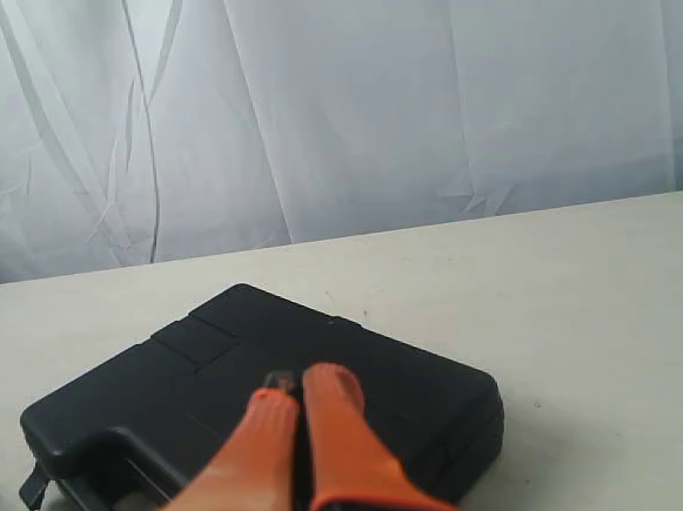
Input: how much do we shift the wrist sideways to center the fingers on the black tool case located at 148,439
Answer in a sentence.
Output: In the left-right direction, the black tool case located at 148,439 is displaced from the claw by 3.6 inches to the left.
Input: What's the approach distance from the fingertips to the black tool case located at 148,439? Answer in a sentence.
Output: The fingertips would draw level with the black tool case located at 148,439 after a forward move of 7.3 inches.
